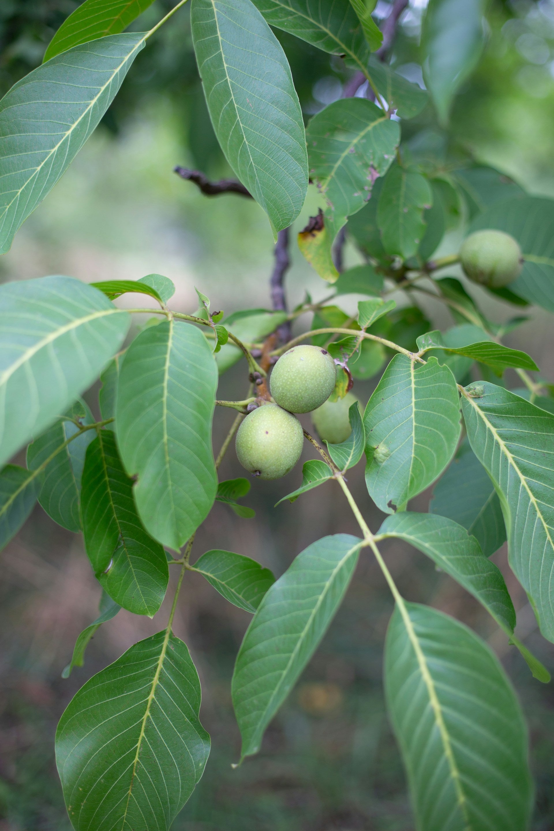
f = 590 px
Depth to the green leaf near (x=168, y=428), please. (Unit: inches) 11 inches.
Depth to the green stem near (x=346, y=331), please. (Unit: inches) 16 inches.
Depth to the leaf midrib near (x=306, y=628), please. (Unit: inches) 12 inches.
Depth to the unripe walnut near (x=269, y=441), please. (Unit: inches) 14 inches.
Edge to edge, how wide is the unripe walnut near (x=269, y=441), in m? 0.04 metres.
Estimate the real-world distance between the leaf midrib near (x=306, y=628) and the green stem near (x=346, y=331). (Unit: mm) 194 millimetres.
